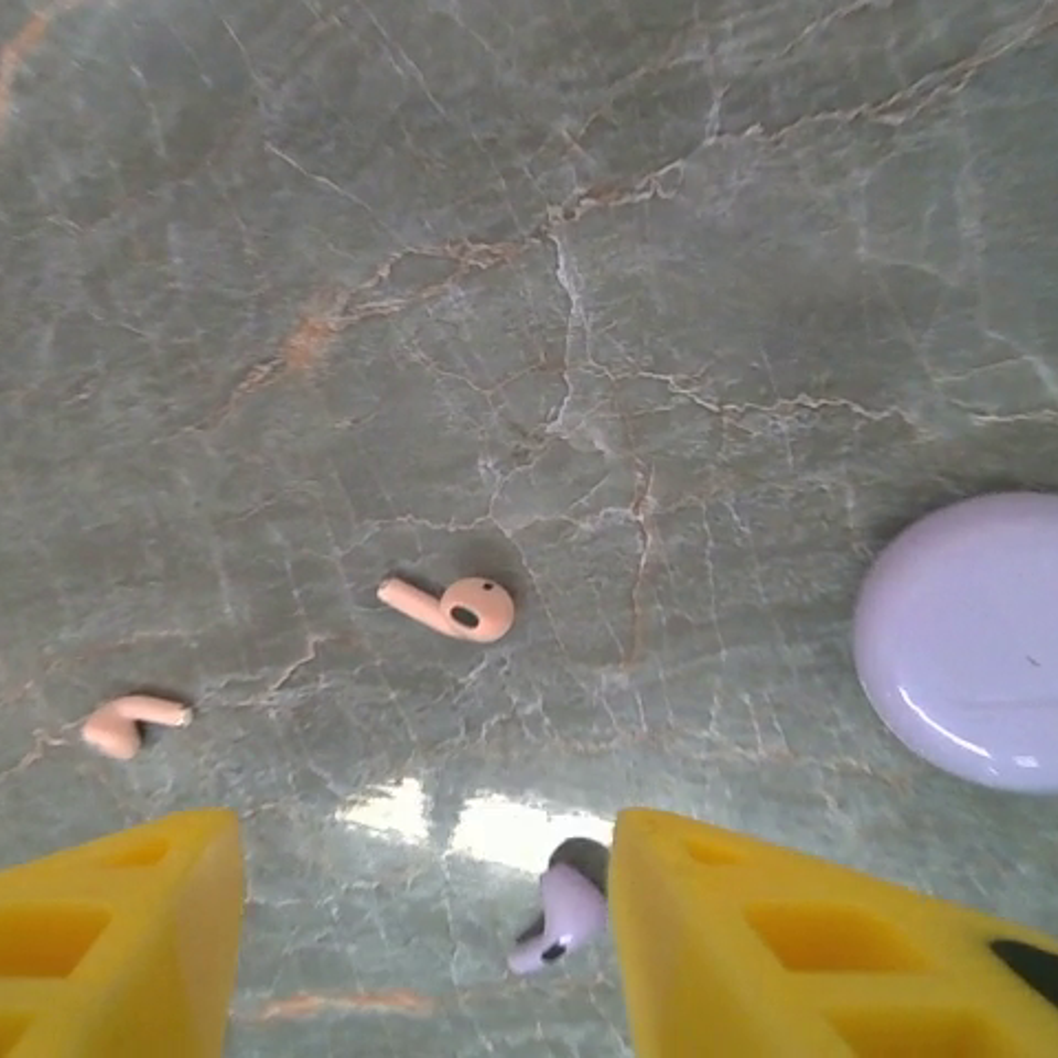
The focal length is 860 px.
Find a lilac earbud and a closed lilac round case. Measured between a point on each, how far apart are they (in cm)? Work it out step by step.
Lilac earbud: pixel (558, 920), depth ~ 18.5 cm
Closed lilac round case: pixel (1006, 640), depth ~ 13.5 cm
Gap in the image plane ~ 9.2 cm
Depth gap = 18.5 - 13.5 = 5.0 cm
Distance = sqrt(gap in the image plane**2 + depth gap**2) = sqrt(9.2**2 + 5.0**2) = 10.5 cm
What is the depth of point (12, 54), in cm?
22.1
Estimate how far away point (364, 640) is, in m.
0.207
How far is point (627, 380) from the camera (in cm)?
17.2
